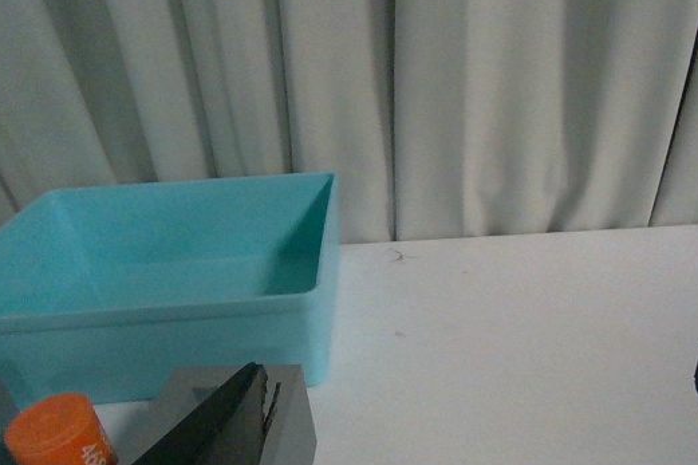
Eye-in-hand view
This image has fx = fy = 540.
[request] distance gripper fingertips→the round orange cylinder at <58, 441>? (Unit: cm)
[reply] 32.9 cm
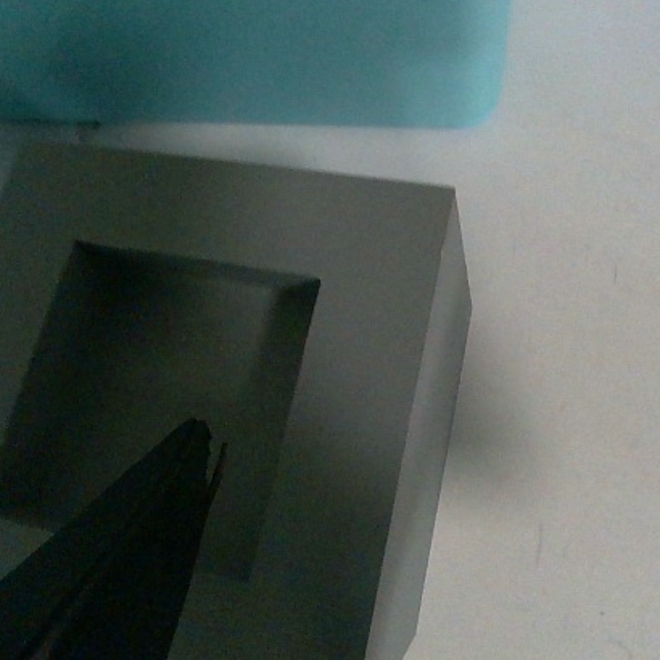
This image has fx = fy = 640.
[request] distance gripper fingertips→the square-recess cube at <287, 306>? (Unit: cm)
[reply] 4.0 cm
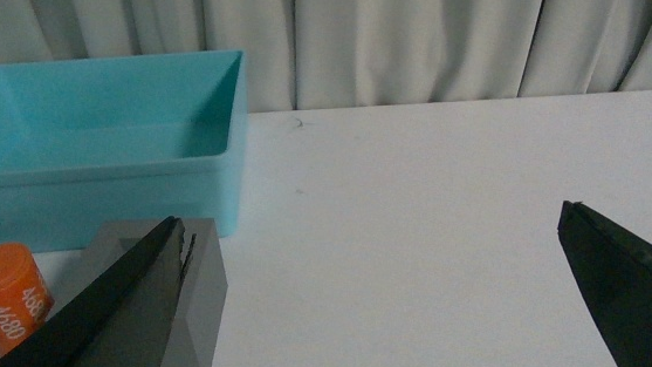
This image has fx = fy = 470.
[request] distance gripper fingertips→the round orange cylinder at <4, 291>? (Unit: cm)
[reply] 32.9 cm
